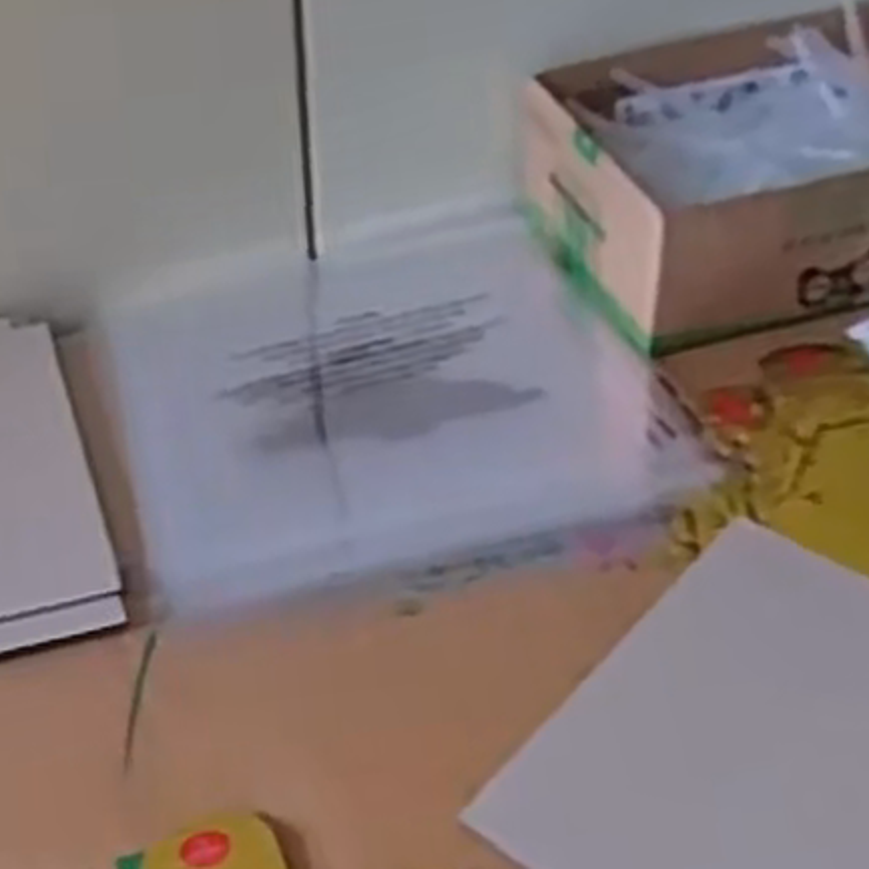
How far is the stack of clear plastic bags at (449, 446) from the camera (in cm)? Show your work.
Edge pixels: (145, 559), (714, 465)
True size ≈ 23.9 cm
Size in the image = sqrt((714 - 145)^2 + (559 - 465)^2) = 577 px
Focal length ≈ 1550 px
Depth = focal length * true size / size in the image = 1550 * 23.9 / 577 = 64.2 cm
